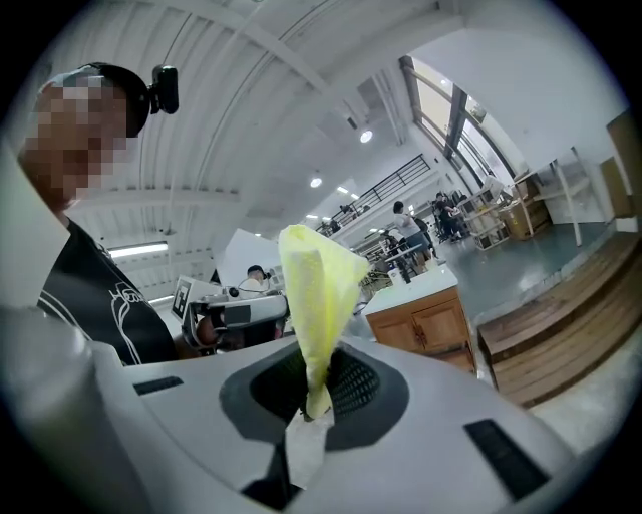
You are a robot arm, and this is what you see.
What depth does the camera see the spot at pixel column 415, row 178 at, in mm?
5036 millimeters
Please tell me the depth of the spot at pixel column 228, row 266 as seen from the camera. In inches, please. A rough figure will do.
119 inches
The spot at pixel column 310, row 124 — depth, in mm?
1399 millimeters
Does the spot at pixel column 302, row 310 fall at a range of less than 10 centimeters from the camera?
yes
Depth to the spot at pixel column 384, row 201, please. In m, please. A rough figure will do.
5.82 meters
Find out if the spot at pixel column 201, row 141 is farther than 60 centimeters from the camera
yes
